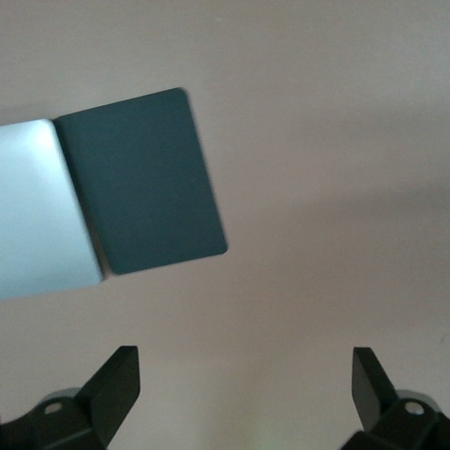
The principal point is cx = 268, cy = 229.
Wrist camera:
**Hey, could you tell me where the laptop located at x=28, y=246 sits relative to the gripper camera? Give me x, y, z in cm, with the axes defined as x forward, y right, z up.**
[45.7, -30.4, -2.2]

